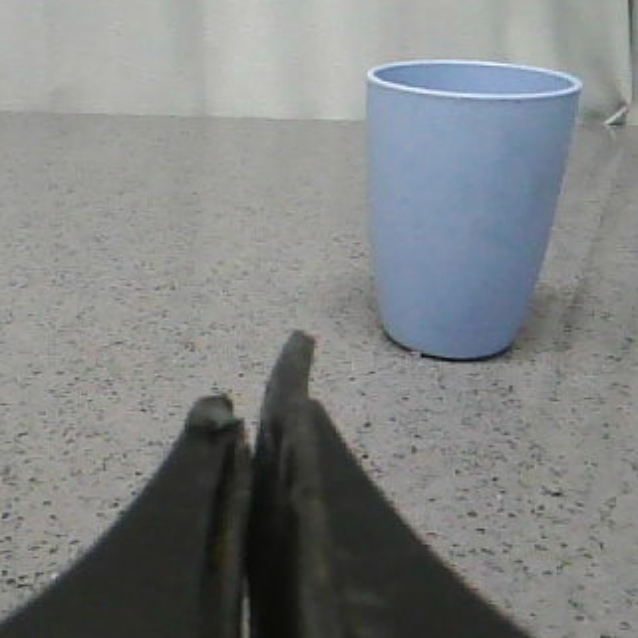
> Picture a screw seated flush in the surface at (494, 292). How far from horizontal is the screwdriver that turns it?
Approximately 9 deg
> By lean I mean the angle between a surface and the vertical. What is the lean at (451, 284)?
Approximately 10 deg
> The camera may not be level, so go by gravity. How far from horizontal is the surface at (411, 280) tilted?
Approximately 81 deg
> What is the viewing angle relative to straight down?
Approximately 66 deg
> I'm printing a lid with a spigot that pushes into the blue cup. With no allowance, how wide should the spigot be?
Approximately 7.6 cm
